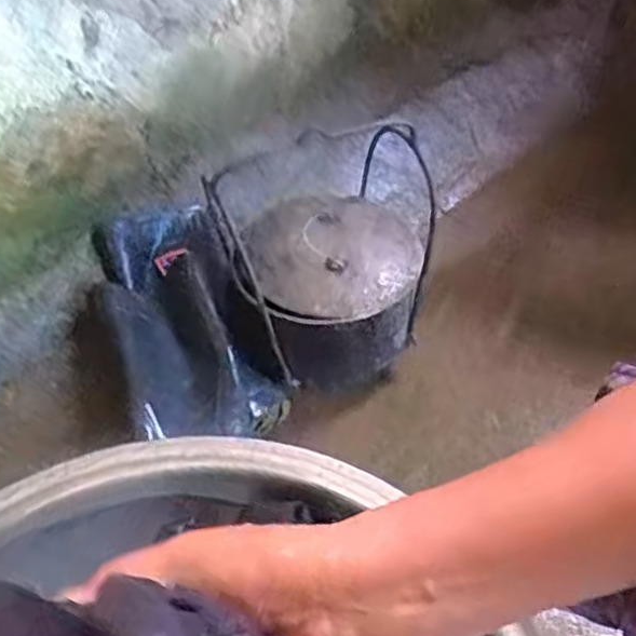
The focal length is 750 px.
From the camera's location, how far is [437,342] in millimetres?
1055

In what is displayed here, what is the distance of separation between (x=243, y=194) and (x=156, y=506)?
1.935ft

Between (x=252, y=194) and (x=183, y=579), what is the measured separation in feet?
3.098

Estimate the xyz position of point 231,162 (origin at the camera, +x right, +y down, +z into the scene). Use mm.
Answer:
(-139, -249, 1206)

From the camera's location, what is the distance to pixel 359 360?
97.4cm

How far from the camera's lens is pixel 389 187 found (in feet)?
4.259

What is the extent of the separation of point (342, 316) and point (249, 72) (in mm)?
465

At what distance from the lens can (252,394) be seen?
0.944 meters

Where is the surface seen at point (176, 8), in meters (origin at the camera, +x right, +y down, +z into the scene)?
(-0.185, -0.406, 0.991)

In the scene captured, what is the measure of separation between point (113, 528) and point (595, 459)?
562mm

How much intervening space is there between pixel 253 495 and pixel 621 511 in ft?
1.618

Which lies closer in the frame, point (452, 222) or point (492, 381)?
point (492, 381)

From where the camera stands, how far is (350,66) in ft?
4.321

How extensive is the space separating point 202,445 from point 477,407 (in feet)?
1.297

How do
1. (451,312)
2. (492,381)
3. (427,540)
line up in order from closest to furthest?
(427,540) < (492,381) < (451,312)

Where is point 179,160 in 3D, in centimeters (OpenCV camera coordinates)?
(-20.9, -23.8, 113.8)

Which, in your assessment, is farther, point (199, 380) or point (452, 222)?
point (452, 222)

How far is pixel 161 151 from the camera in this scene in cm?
110.6

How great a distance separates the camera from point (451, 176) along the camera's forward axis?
54.00 inches

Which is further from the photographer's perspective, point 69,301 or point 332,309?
point 69,301

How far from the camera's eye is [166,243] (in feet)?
3.536

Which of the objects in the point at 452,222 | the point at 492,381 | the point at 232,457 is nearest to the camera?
the point at 232,457

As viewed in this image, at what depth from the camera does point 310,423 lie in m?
0.962
